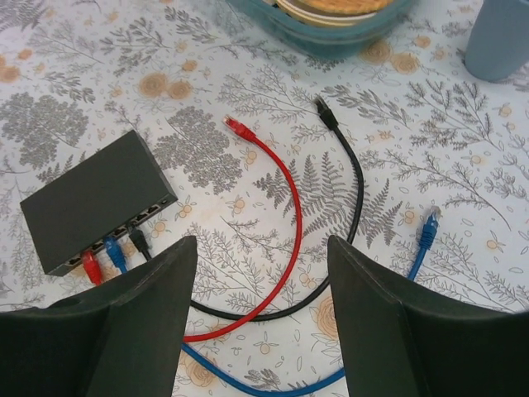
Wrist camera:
Sliding the black plug seen at 326,113 over to the blue plug seen at 112,248 would move it in the image in this vertical direction: down.
the location of the red plug seen at 237,127 relative to the black plug seen at 326,113, in camera left/right, up/down, forward/back: 101 mm to the left, 14 mm down and 8 mm forward
To line up with the gripper, the blue plug seen at 112,248 must be moved to the right in this image.
